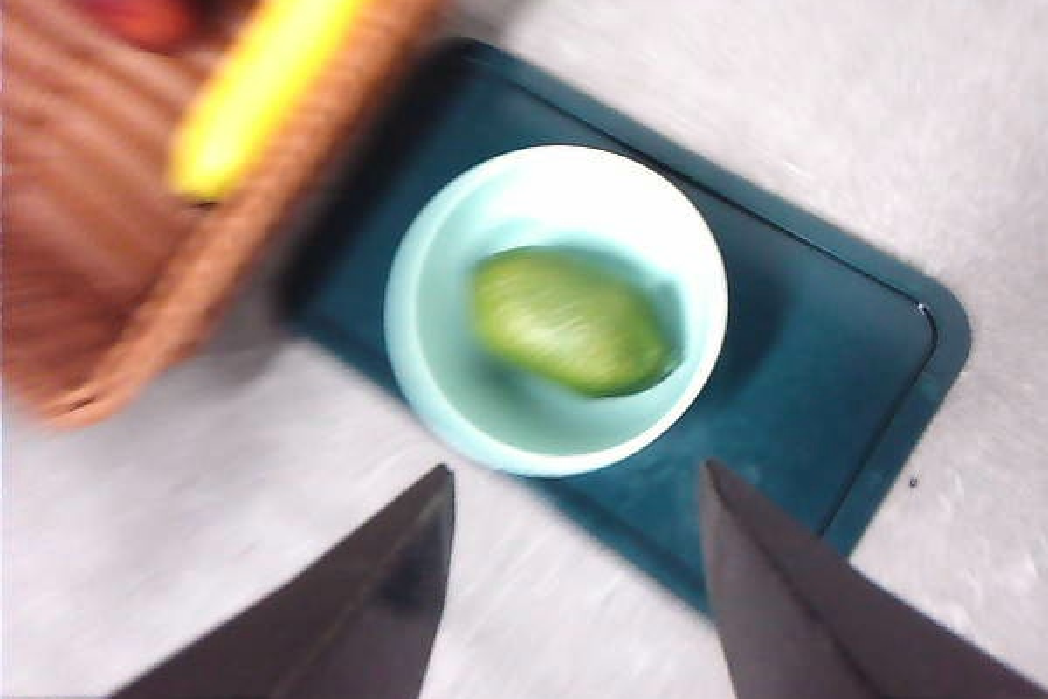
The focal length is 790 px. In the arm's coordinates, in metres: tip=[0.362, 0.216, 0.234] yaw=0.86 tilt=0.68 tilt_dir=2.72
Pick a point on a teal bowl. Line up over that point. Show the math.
Teal bowl: pixel (524, 427)
Spot straight below the gripper: (681, 509)
Error right in the image ~ -0.057 m
Error up in the image ~ 0.029 m
Image right, in the arm's axes = (cos(yaw), sin(yaw)) = (cos(0.86), sin(0.86)) = (0.652, 0.758)
Image up, in the arm's axes = (-sin(yaw), cos(yaw)) = (-0.758, 0.652)
Move = error right * image right + error up * image up = -0.057 * (0.652, 0.758) + 0.029 * (-0.758, 0.652) = (-0.059, -0.024) m
Target = tip + move = (0.362, 0.216) + (-0.059, -0.024) = (0.303, 0.192) m
Length of the move = sqrt((-0.059)**2 + (-0.024)**2) = 0.064 m
Lined up before the move (within 0.02 m)? 0.064 >= 0.02, so no
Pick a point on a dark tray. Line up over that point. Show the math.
Dark tray: pixel (837, 390)
Spot straight below the gripper: (681, 509)
Error right in the image ~ 0.062 m
Error up in the image ~ 0.046 m
Image right, in the arm's axes = (cos(yaw), sin(yaw)) = (cos(0.86), sin(0.86)) = (0.652, 0.758)
Image up, in the arm's axes = (-sin(yaw), cos(yaw)) = (-0.758, 0.652)
Move = error right * image right + error up * image up = 0.062 * (0.652, 0.758) + 0.046 * (-0.758, 0.652) = (0.006, 0.077) m
Target = tip + move = (0.362, 0.216) + (0.006, 0.077) = (0.368, 0.293) m
Length of the move = sqrt(0.006**2 + 0.077**2) = 0.077 m
Lined up before the move (within 0.02 m)? 0.077 >= 0.02, so no
